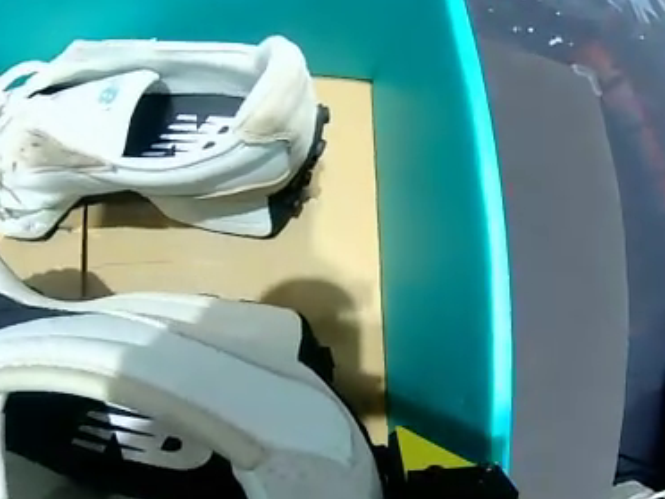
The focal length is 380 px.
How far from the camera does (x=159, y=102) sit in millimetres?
204

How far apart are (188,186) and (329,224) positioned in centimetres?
11.1

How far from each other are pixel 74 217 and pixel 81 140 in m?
0.122

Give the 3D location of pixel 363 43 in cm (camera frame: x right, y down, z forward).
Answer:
(1.8, -14.1, 23.1)

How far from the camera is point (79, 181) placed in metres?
0.148

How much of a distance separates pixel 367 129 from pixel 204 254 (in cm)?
14.6

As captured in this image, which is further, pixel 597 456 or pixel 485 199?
pixel 597 456

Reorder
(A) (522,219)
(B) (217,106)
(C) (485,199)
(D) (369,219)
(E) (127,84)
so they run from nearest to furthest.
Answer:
(C) (485,199) → (E) (127,84) → (B) (217,106) → (D) (369,219) → (A) (522,219)

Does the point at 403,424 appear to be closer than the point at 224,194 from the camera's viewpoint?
No

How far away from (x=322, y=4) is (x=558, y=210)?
264mm

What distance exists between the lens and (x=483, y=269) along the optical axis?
0.432 feet

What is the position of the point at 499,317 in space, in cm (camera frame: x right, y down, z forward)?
(6.0, 2.4, 12.5)

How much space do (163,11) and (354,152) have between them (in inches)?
6.57

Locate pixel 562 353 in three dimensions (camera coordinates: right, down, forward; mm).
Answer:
(204, 88, 283)

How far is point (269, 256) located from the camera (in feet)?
0.813

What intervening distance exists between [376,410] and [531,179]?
0.238m

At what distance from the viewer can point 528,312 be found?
284mm

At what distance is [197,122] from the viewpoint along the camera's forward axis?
207mm

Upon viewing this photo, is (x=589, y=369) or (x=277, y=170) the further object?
(x=589, y=369)

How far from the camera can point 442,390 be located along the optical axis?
16.3 cm

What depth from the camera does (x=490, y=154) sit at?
0.441 ft

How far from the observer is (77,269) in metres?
0.224

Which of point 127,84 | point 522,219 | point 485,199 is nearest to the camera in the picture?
point 485,199
